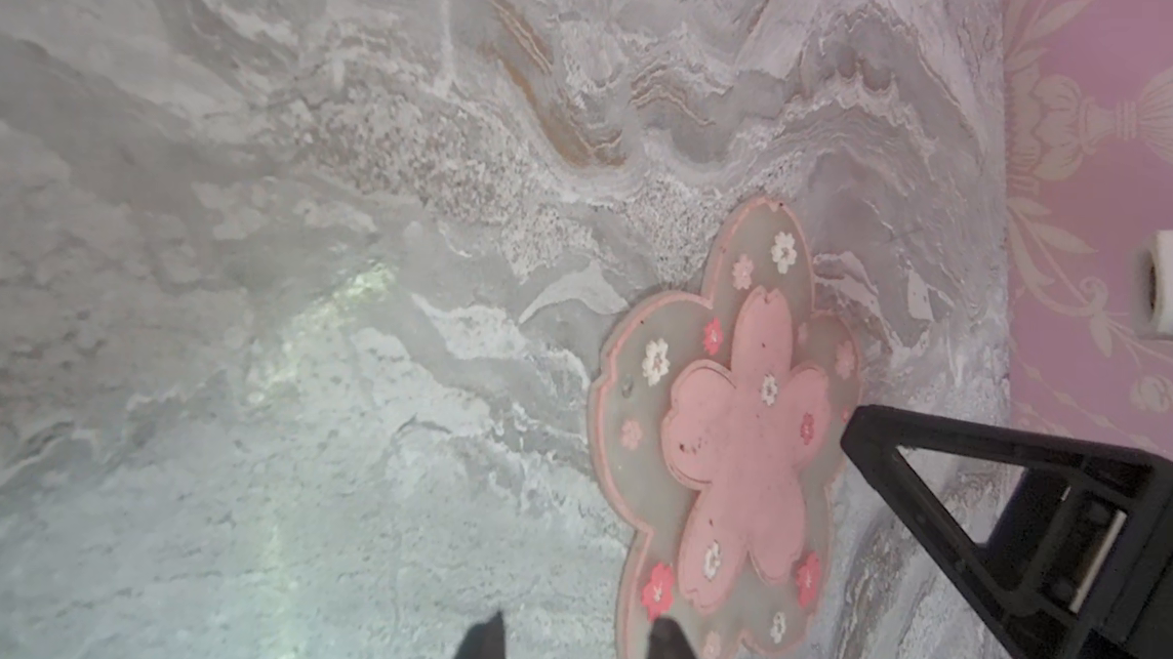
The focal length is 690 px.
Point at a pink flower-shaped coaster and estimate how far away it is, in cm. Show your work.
Location: (724, 394)
Edge pixels: (706, 270), (758, 651)
Apparent size = sqrt((758 - 706)**2 + (651 - 270)**2) = 385 px
Real size ~ 13.1 cm
Depth = focal length * real size / apparent size = 690 * 13.1 / 385 = 23.5 cm
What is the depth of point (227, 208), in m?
0.122
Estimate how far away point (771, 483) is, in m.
0.247
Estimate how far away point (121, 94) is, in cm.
11.1
